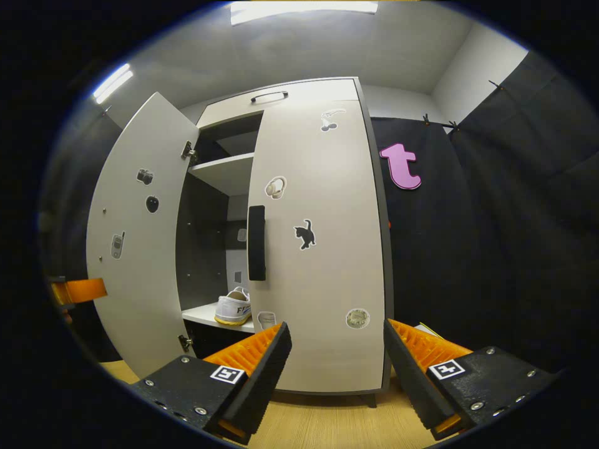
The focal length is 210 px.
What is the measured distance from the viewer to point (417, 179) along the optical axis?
764 mm

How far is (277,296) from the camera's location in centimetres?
36.6

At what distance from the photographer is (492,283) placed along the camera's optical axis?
0.498m

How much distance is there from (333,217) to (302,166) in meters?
0.141

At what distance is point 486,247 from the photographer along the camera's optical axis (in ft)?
1.844

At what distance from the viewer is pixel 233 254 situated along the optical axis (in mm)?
745

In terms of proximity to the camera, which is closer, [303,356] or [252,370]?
[252,370]

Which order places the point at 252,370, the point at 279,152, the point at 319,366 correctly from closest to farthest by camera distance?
the point at 252,370 → the point at 319,366 → the point at 279,152

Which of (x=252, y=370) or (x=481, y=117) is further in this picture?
(x=481, y=117)

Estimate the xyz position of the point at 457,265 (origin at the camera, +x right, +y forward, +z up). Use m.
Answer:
(0.655, 0.633, -0.197)

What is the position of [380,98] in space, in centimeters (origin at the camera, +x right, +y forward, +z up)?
(68.1, 139.6, 135.2)

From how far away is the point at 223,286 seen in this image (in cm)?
67.7

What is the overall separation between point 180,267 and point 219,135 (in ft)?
1.560

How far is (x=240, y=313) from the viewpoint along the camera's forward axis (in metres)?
0.405

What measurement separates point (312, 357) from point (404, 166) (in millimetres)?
895

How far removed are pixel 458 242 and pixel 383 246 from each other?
24.02 inches

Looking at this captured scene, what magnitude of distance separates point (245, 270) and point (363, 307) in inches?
20.45

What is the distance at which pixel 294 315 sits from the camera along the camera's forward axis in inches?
13.83

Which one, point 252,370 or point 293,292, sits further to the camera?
point 293,292

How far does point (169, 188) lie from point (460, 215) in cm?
106.8

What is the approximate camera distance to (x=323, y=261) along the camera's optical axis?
358 mm

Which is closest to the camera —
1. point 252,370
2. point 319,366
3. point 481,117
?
point 252,370

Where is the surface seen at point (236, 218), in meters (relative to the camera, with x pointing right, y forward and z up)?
(-0.253, 0.776, 0.028)
